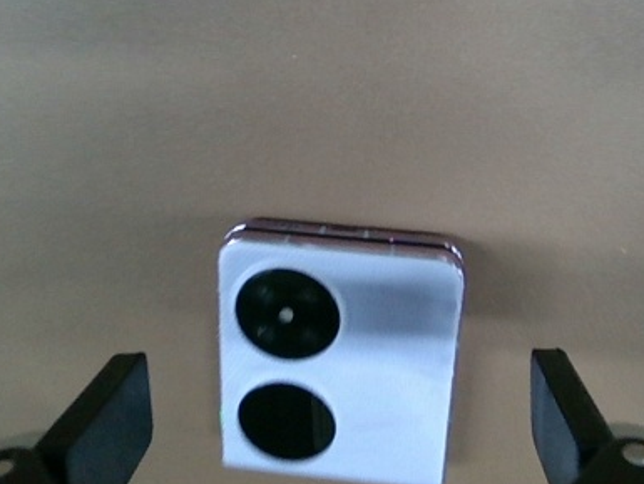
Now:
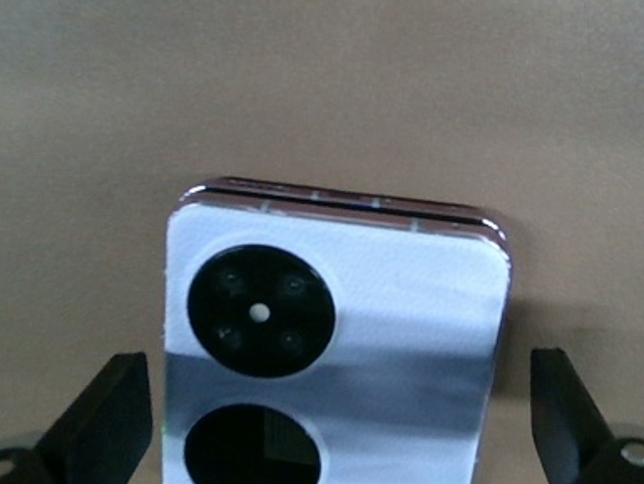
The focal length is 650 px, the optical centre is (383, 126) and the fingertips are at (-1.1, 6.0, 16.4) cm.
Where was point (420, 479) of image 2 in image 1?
[409, 435]
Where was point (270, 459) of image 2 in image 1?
[299, 419]
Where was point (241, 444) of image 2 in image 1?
[278, 409]
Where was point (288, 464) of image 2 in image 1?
[313, 423]
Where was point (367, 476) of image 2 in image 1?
[369, 432]
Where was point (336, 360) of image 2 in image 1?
[342, 348]
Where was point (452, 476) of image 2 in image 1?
[432, 432]
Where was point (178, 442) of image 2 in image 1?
[232, 410]
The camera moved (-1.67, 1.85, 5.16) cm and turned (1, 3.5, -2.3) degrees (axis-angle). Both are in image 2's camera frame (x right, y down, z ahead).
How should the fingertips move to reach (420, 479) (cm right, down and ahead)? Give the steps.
In image 1: (409, 435)
Lens distortion: small
With the camera's turn undone = (409, 435) rotated by (-1, -3.5, 2.3) degrees = (357, 449)
Disparity in x = 357 - 420 = -63 px
Pixels from centre = 357 - 383 = -26 px
Depth = (focal length × move right - pixels from centre × move ahead) / disparity = (650 × (-1.67) - (-26) × 5.16) / (-63) = (-1085.5 - (-134.16)) / (-63) = -951.34 / (-63) = 15.1 cm
Right of the camera = (x - centre x) × depth / focal length = (420 - 383) × 15.1 / 650 = 0.9 cm
Down from the camera = (y - centre y) × depth / focal length = (479 - 126) × 15.1 / 650 = 8.2 cm
Offset = (right, down, depth) - fingertips = (0.9, 8.2, 15.1) - (-1.1, 6.0, 16.4) = (2.0, 2.2, -1.3) cm
Between the fingers? no
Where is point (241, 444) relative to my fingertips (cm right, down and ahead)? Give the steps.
In image 1: (278, 409)
Lens distortion: small
With the camera's turn undone = (278, 409) rotated by (-1, -3.5, 2.3) degrees = (224, 421)
Disparity in y = 421 - 444 = -23 px
Pixels from centre = 421 - 126 = 295 px
Depth = (focal length × move down - pixels from centre × move ahead) / disparity = (650 × 1.85 - 295 × 5.16) / (-23) = (1202.5 - 1522.2) / (-23) = -319.7 / (-23) = 13.9 cm
Right of the camera = (x - centre x) × depth / focal length = (241 - 383) × 13.9 / 650 = -3.0 cm
Down from the camera = (y - centre y) × depth / focal length = (444 - 126) × 13.9 / 650 = 6.8 cm
Offset = (right, down, depth) - fingertips = (-3.0, 6.8, 13.9) - (-1.1, 6.0, 16.4) = (-1.9, 0.8, -2.5) cm
Between the fingers? maybe
